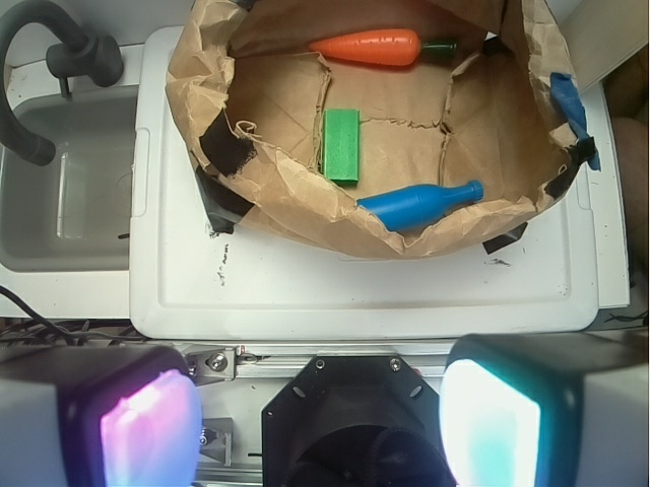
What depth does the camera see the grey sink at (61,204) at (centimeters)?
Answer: The grey sink at (61,204) sits about 30.8 cm away.
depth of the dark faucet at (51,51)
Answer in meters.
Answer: Its depth is about 0.287 m.
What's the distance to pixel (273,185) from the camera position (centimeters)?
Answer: Looks like 17.6 cm.
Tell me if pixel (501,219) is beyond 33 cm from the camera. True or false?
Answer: False
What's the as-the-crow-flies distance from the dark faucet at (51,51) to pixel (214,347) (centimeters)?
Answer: Around 31.6 cm.
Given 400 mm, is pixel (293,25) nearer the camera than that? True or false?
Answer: True
